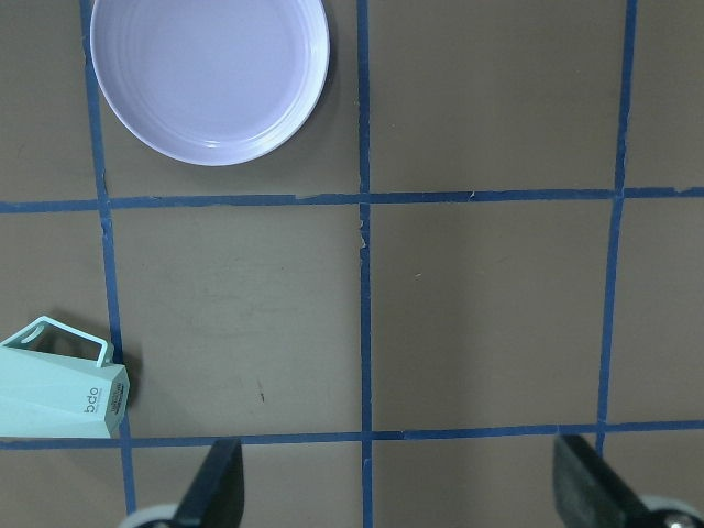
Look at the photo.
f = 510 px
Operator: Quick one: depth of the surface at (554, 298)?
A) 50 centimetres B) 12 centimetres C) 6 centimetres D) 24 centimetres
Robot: A
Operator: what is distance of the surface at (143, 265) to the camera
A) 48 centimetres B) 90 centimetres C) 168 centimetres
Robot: A
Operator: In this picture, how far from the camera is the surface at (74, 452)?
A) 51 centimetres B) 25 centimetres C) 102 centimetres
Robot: A
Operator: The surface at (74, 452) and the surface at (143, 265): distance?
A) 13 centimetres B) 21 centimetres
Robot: B
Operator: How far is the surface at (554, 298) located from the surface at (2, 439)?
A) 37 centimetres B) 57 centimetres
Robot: B
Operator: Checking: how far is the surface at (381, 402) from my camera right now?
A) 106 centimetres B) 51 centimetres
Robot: B
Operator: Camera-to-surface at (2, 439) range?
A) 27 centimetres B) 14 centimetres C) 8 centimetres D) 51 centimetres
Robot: D
